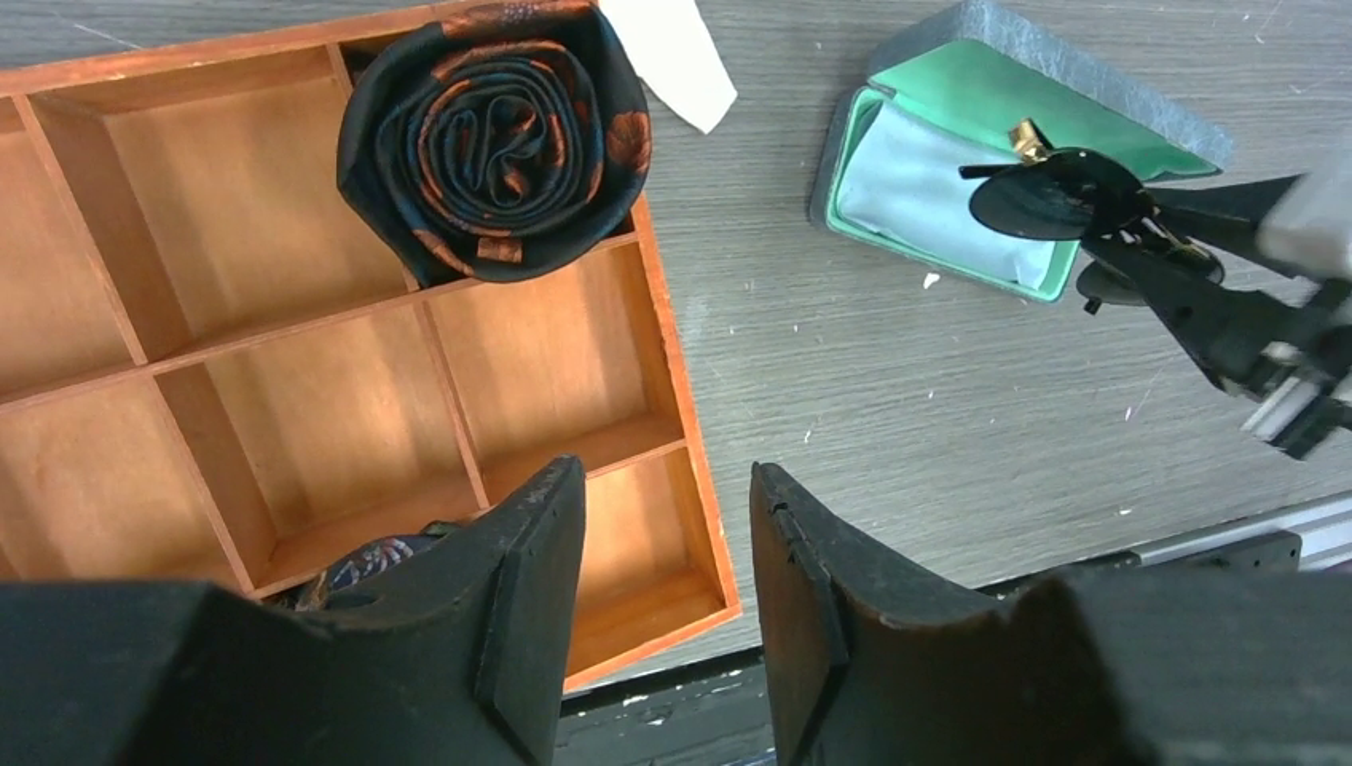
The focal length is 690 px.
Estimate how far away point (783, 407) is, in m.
0.351
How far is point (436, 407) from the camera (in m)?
0.290
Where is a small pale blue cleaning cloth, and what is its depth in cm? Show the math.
Position in the image: (903, 195)
Edge pixels: (932, 254), (977, 143)
Span in the image = √((977 − 932)² + (254 − 143)²) = 120 px
Physical span ≈ 5.7 cm
Distance from the camera = focal length × physical span ÷ span in the image = 690 × 5.7 ÷ 120 = 32.8 cm
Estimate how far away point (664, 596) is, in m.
0.326
